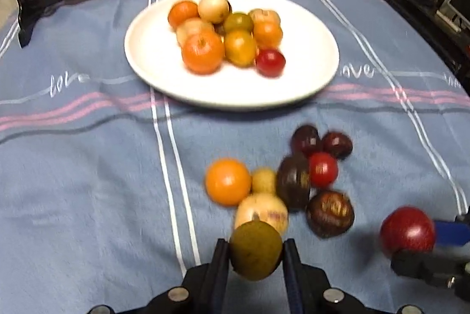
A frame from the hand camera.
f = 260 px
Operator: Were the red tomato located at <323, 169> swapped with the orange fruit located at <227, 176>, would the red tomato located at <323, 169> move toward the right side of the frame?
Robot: No
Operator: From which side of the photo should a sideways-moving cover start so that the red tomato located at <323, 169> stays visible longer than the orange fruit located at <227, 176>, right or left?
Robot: Left
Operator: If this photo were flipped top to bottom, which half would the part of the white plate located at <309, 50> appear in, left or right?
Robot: Right
